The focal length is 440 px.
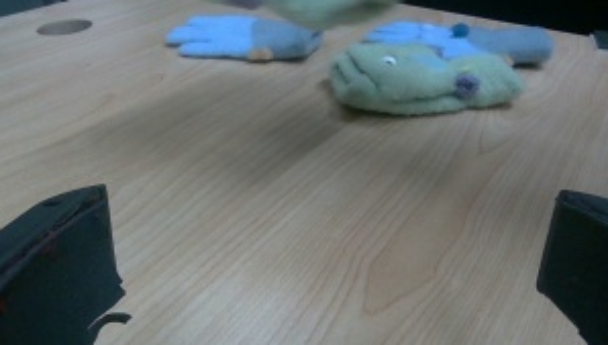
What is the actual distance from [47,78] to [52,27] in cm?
13.1

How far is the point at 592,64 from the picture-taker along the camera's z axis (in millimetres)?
352

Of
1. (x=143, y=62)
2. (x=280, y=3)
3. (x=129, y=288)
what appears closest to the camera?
(x=129, y=288)

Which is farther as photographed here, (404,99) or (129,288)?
(404,99)

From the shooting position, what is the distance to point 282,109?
28.2 centimetres

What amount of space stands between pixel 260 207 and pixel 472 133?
136mm

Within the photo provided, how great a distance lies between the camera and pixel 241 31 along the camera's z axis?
1.217 ft

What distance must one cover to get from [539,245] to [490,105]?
0.13m

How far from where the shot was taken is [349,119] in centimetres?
27.2

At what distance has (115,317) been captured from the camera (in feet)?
0.49

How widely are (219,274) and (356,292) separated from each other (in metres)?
0.05

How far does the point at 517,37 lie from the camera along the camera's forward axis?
344 mm

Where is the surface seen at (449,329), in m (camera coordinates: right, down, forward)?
(0.050, 0.054, 0.151)

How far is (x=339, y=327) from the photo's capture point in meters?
0.15

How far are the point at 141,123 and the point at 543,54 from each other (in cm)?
29.1

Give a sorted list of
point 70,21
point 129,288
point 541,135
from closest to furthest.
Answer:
point 129,288 < point 541,135 < point 70,21

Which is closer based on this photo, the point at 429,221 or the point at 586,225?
the point at 586,225

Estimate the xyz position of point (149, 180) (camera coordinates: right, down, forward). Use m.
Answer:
(-0.077, 0.004, 0.217)

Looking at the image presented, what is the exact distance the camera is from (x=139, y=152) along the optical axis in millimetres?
238

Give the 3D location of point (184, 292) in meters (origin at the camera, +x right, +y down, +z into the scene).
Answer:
(-0.044, 0.044, 0.160)

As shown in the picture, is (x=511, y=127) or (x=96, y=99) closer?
(x=511, y=127)

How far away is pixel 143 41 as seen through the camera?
38.2 centimetres

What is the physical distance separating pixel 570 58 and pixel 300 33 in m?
0.22
